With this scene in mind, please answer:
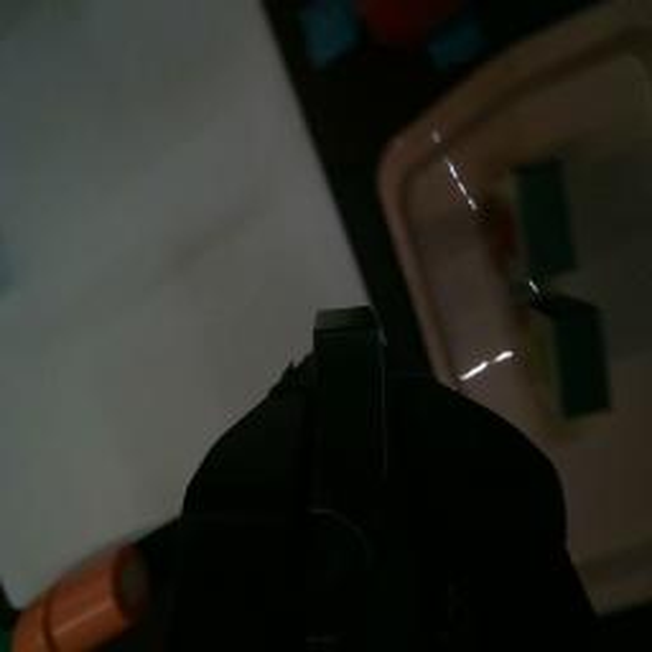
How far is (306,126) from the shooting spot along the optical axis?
209 mm

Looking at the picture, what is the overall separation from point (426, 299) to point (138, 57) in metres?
0.18

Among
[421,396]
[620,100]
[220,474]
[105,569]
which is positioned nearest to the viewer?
[220,474]

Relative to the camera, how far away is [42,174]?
22.7 centimetres

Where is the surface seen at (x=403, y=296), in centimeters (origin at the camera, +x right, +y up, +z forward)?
(4.0, 1.2, 21.2)

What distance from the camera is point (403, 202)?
0.668 ft

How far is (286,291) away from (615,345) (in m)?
0.17

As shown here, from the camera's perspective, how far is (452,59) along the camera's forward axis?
19.9cm

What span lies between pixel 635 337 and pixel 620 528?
0.255 feet

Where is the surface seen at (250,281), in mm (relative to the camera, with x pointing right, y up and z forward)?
(-43, 19, 219)

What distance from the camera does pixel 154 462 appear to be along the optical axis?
0.23 m

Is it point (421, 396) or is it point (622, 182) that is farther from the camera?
point (622, 182)

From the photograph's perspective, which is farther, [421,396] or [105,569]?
[105,569]

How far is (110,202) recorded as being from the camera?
22.4 cm

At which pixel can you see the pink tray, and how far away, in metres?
(459, 258), 0.207 metres

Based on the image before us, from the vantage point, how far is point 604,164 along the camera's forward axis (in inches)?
7.70

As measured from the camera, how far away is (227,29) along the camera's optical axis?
20.8 cm

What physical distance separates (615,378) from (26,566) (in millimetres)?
358
